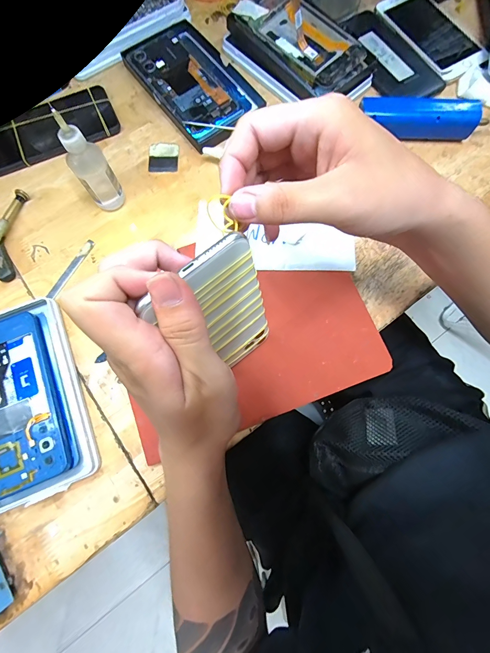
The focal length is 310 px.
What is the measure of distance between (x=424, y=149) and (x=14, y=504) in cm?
57.3

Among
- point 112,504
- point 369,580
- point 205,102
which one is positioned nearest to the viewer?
point 369,580

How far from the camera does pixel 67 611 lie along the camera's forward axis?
904 millimetres

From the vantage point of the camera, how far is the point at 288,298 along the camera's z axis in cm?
32.1

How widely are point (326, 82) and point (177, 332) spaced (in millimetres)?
373

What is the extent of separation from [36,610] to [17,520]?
0.970 m

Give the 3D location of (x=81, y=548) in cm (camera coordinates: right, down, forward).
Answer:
(-14.3, 19.4, 27.3)

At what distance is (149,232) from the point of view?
35.2 centimetres

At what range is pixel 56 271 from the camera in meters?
0.340

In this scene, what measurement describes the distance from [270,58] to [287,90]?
1.57 inches

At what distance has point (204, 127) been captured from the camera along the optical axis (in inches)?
14.57

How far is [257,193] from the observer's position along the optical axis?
0.179 metres

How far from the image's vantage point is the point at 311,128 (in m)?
0.170

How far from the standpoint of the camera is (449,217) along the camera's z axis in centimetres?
19.0

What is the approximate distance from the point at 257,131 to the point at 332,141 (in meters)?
0.042

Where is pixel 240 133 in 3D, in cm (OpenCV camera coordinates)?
(-0.3, -11.0, 17.8)

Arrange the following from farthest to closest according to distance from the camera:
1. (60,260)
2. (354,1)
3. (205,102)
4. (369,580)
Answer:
(354,1)
(205,102)
(60,260)
(369,580)

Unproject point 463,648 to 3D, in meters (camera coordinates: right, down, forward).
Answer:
(0.124, 0.182, 0.177)

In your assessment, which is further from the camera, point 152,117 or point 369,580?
point 152,117

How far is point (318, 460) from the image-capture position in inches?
13.88

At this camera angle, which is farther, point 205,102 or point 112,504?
point 205,102

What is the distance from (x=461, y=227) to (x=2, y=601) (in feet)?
1.426
